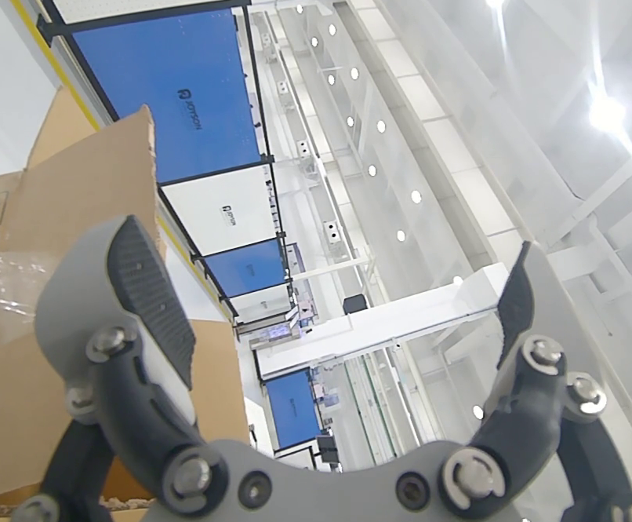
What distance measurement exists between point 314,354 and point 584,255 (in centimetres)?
455.0

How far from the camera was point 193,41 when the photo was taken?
2267 millimetres

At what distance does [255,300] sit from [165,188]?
2959 mm

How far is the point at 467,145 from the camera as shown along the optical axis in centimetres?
695.5

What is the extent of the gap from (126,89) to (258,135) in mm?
1039

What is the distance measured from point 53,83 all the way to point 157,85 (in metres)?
0.636

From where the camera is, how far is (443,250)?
24.840 ft

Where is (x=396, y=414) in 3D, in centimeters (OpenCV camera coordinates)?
(167.1, 316.7, 796.0)

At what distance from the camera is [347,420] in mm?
7971

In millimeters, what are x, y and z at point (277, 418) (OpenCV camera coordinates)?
(-679, 2848, 7052)

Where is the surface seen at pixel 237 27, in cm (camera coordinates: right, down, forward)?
(-54.4, -158.8, 242.4)

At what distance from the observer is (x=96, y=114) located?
250.2 centimetres

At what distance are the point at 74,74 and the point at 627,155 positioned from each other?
229.65 inches

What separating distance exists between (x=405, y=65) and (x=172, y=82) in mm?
6594

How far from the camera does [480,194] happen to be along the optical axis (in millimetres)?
6589

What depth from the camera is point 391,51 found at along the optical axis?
772.3 cm

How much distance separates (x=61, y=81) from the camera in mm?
2124

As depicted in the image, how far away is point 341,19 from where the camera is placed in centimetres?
880.8
